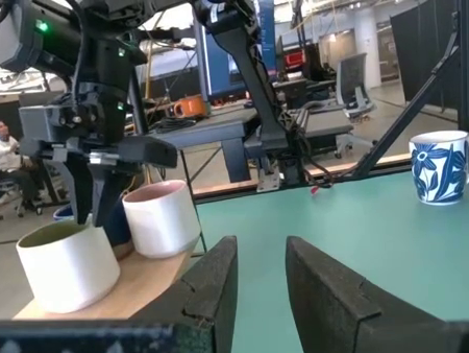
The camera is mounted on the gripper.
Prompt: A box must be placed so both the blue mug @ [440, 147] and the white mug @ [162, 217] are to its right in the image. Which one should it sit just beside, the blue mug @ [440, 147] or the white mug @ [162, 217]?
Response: the white mug

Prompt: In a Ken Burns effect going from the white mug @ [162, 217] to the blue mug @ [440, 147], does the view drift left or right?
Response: right

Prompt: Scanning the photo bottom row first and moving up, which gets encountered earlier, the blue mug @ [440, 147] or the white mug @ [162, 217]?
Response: the white mug

